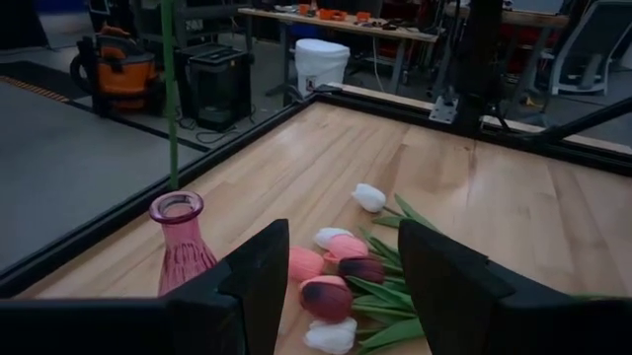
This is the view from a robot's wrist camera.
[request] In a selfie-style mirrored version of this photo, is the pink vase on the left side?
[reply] No.
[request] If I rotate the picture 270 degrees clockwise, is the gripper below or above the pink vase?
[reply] Above.
